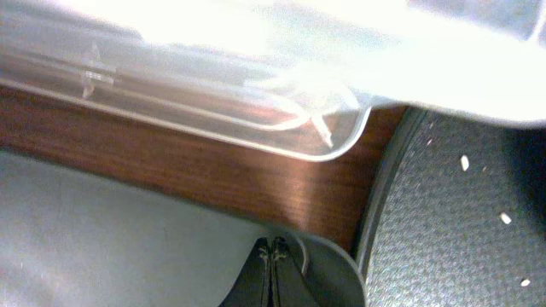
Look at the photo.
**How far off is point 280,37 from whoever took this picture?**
About 129mm from the camera.

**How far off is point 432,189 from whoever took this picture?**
About 138mm from the camera.

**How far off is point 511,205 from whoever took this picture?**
About 144mm from the camera.

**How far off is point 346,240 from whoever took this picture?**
About 133mm from the camera.

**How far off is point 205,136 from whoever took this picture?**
About 126mm from the camera.

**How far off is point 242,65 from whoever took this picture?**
About 127mm from the camera.

